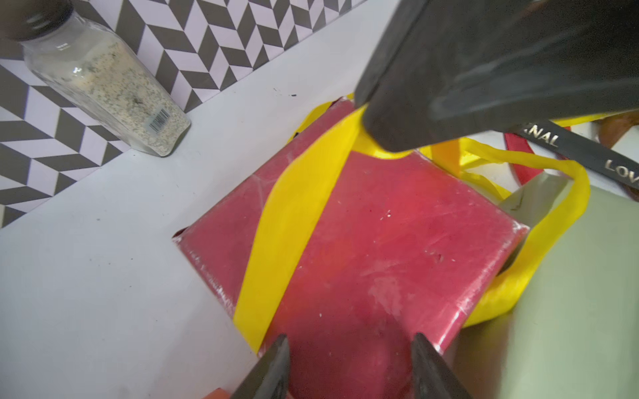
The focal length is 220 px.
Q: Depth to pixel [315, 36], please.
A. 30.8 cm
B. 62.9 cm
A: A
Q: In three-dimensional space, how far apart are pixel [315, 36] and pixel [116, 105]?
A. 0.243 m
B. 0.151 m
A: A
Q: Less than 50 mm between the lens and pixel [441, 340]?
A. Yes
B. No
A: B
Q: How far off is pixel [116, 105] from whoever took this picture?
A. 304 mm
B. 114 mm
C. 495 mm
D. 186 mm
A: D
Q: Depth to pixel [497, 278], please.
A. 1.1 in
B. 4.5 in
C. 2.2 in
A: B
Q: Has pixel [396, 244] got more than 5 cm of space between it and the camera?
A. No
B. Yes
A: B
